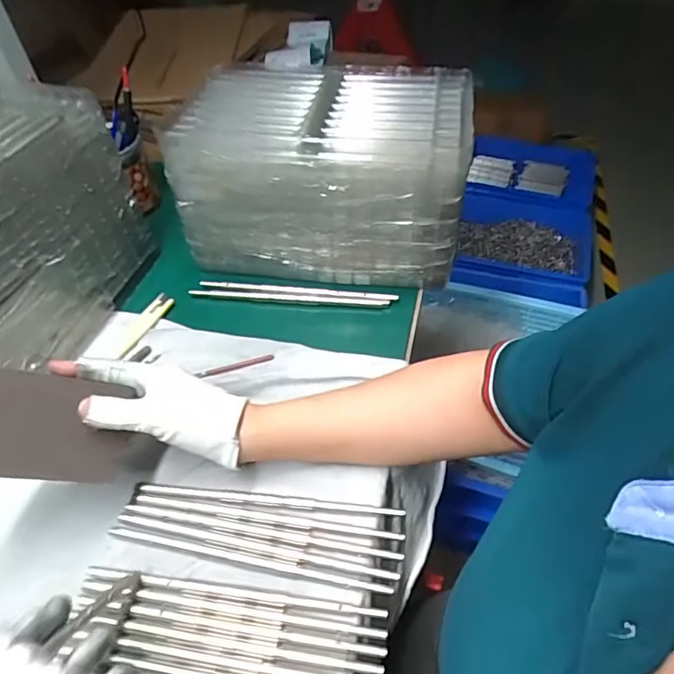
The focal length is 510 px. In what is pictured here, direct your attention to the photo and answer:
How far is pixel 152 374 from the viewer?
0.38 m

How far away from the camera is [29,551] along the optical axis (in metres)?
0.38

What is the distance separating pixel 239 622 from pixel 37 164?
379 mm

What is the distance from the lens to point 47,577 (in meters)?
0.37

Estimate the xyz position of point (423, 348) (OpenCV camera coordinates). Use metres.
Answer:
(0.148, 0.019, 0.883)

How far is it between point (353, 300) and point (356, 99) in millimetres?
193

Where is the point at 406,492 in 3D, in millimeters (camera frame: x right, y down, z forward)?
(60, 135, 444)

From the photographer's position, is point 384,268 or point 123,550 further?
point 384,268

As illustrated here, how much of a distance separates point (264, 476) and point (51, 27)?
1.56 metres

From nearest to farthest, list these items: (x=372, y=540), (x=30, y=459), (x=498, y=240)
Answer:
(x=30, y=459) → (x=372, y=540) → (x=498, y=240)

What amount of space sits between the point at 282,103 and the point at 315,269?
0.16 m

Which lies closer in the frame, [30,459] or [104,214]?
[30,459]

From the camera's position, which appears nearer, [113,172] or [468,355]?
[468,355]

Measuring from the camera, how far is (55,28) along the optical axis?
1406 millimetres

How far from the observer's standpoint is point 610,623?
0.605ft

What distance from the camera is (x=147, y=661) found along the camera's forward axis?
331mm

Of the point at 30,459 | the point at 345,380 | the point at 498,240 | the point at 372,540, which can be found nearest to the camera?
the point at 30,459

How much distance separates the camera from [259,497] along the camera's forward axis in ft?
1.31

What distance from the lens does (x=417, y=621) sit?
19.77 inches

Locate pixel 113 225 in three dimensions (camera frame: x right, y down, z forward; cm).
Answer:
(-22.0, -10.9, 50.4)

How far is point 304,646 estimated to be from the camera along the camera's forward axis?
333mm

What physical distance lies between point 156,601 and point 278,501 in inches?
4.13

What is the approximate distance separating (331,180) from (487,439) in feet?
0.85
